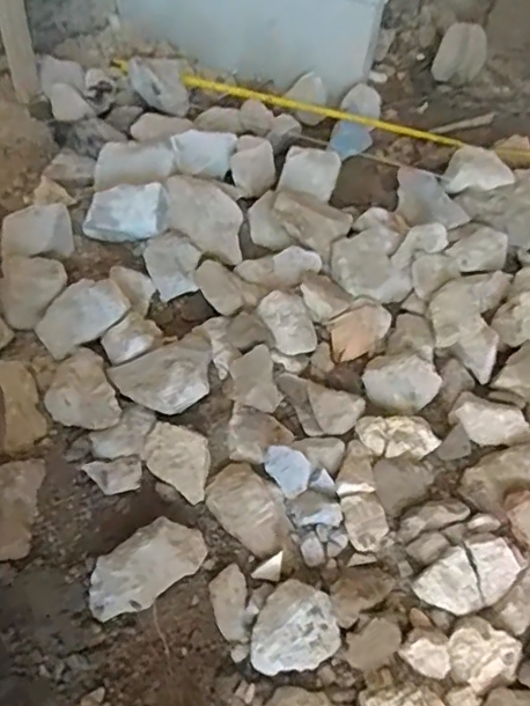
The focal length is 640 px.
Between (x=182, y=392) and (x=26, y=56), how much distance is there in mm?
704

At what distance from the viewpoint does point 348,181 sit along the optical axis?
1.131m

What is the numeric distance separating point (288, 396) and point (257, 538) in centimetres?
18.3

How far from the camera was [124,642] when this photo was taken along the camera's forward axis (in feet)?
1.964

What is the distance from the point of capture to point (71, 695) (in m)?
0.565

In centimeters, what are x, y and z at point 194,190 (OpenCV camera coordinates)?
(-10.1, -23.2, 94.3)

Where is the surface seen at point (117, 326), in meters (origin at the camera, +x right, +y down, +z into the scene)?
(-0.178, -0.030, 0.778)

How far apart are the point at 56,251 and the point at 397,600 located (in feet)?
2.084

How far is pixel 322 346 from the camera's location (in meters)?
0.830

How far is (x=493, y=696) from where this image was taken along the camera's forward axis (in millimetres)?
560

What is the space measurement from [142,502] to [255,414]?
158 millimetres

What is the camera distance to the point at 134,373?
73.3 cm

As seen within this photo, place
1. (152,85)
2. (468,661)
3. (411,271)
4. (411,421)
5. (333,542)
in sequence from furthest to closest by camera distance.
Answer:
(152,85), (411,271), (411,421), (333,542), (468,661)

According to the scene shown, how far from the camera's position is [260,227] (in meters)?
0.956

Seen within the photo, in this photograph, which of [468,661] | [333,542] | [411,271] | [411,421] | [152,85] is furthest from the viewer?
[152,85]

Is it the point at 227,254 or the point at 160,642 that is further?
the point at 227,254

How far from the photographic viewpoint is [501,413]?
73.6 centimetres

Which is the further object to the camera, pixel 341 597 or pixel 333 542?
pixel 333 542

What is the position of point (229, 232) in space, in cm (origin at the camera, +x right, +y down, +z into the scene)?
(-5.0, -16.9, 91.9)

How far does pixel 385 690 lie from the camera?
0.557m

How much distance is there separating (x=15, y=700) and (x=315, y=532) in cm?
32.2

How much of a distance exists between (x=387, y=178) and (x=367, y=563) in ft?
2.376
